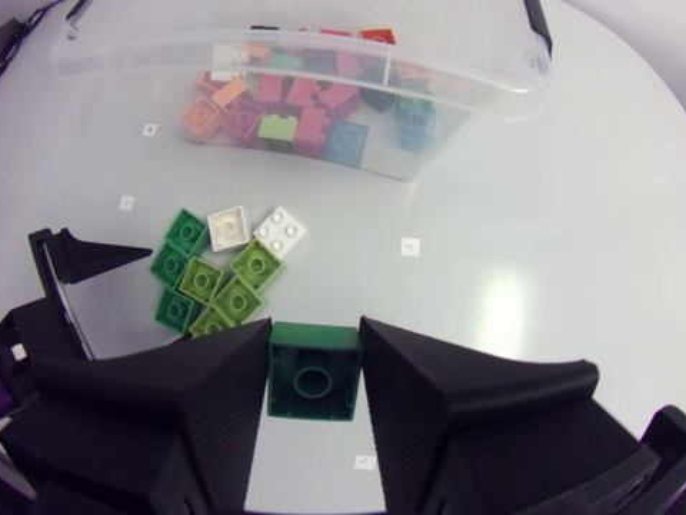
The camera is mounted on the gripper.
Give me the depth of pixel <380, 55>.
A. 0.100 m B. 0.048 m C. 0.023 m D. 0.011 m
A
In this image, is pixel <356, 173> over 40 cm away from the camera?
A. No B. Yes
A
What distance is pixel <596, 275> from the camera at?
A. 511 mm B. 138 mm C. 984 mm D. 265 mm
D
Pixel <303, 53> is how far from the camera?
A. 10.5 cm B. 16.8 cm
A
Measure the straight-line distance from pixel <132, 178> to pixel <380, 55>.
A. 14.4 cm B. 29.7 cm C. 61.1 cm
B
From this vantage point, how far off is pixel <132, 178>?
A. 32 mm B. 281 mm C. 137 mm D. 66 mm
B
